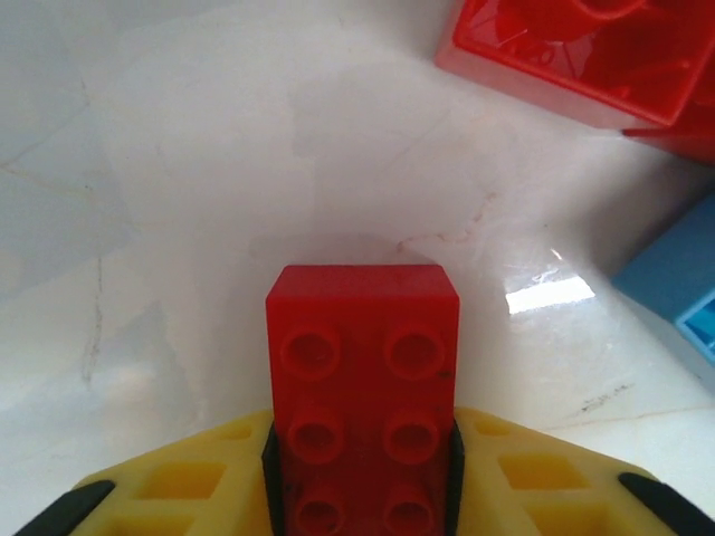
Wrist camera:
Query: How far is the blue brick at <682, 290> from me, looking through this camera? Reply in plain English.
Result: Along the camera's viewing axis, the blue brick at <682, 290> is 6.8 cm out.
Query: Can you tell how far the desk at <167, 223> is from the camera? Reply in plain English.
Result: The desk at <167, 223> lies at roughly 8.6 cm from the camera.
Query: How far does the red brick at <363, 370> lie from the point of view of this shot? Reply in plain English.
Result: In camera coordinates, the red brick at <363, 370> has a depth of 7.4 cm.
